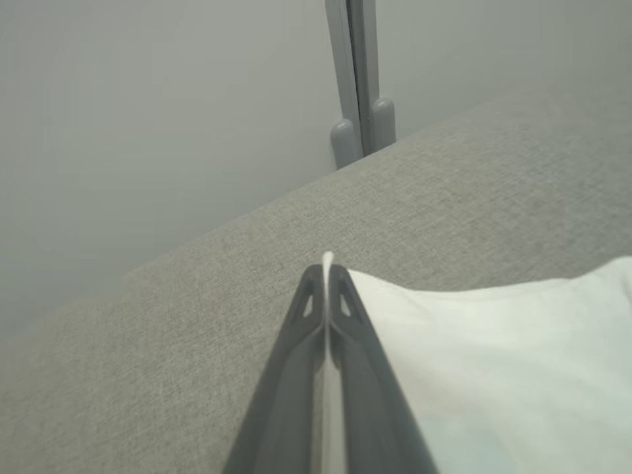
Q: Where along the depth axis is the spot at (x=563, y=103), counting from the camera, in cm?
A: 20.3
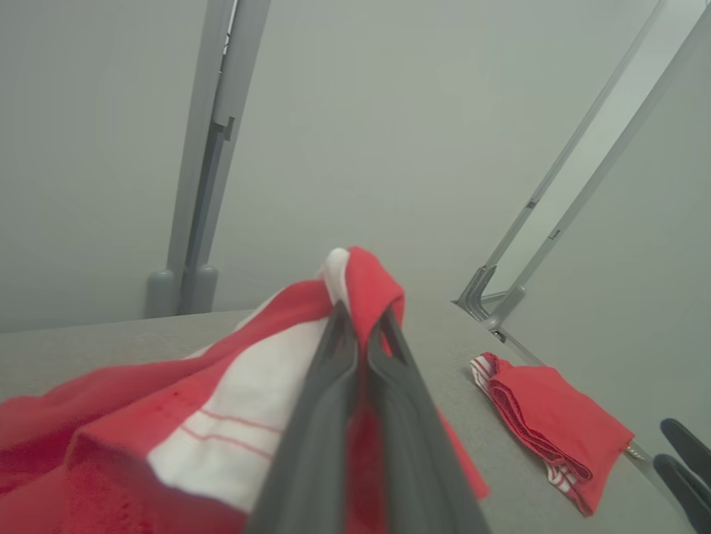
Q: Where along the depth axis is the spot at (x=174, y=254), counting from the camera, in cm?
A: 59.5
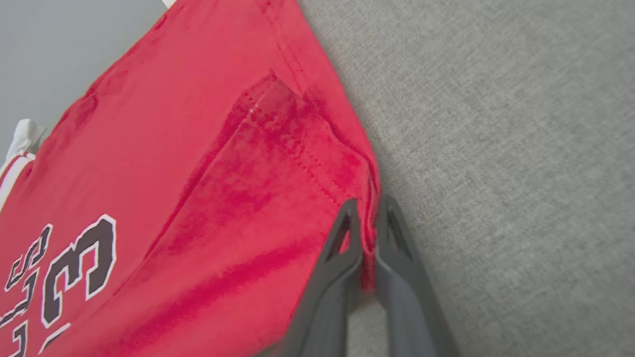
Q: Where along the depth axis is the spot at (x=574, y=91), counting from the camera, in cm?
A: 8.3
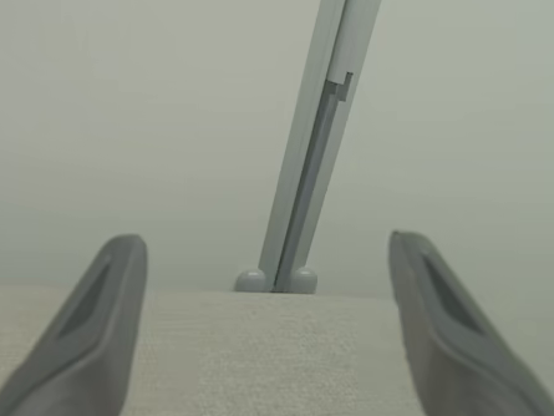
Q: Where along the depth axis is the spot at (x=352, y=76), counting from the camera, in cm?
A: 70.7
